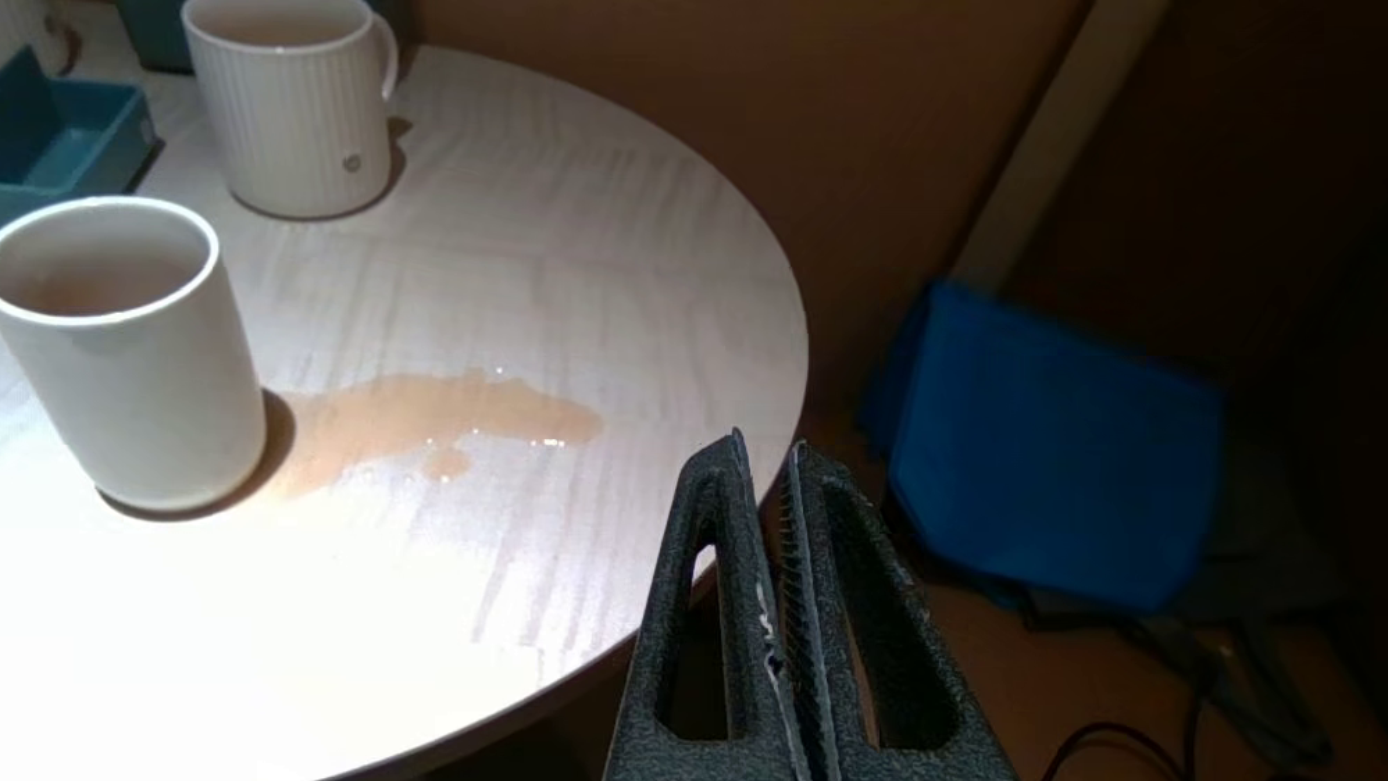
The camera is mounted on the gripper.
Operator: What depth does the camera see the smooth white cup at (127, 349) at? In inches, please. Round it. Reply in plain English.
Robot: The smooth white cup at (127, 349) is at a depth of 12 inches.
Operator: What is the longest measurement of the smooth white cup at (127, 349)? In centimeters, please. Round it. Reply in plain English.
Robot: Physically, the smooth white cup at (127, 349) is about 12 centimeters in length.
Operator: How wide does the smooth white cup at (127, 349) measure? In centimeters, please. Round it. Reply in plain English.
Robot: Measured across, the smooth white cup at (127, 349) comes to 7 centimeters.
